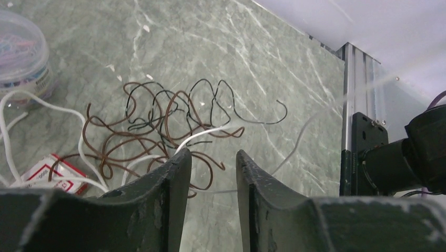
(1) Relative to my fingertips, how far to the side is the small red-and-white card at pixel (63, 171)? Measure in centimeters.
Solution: left by 11.7 cm
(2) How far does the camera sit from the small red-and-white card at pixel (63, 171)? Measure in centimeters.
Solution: 17.4 cm
